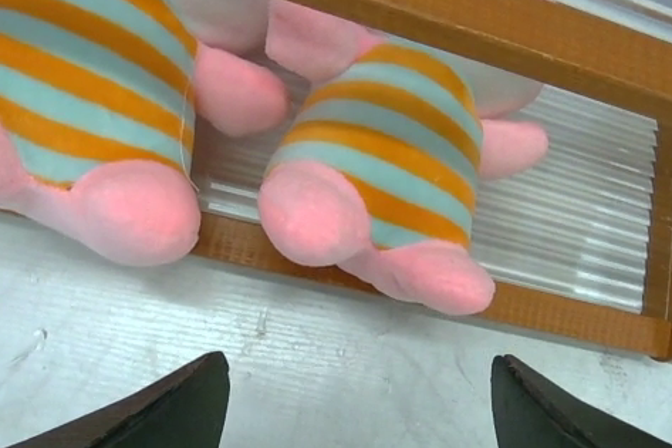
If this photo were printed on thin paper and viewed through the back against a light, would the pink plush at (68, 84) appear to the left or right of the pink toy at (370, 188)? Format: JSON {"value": "right"}
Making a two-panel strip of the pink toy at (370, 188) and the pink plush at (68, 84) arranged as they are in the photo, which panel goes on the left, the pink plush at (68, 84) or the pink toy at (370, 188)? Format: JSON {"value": "the pink plush"}
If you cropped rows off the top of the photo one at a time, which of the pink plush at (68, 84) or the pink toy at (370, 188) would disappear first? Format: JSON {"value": "the pink plush"}
